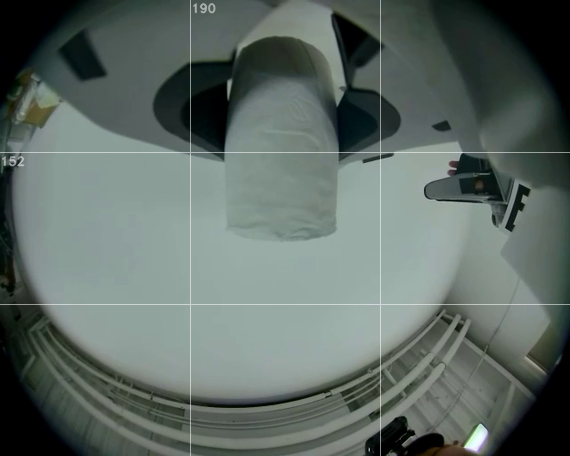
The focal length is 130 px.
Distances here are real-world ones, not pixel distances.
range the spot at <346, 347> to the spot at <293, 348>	35.0 cm.
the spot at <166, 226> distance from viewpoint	24.6 cm.
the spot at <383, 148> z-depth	6.1 cm.
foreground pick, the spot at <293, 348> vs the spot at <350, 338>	The spot at <293, 348>.
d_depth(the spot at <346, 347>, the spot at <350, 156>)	46.2 cm.
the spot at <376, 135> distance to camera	5.1 cm.
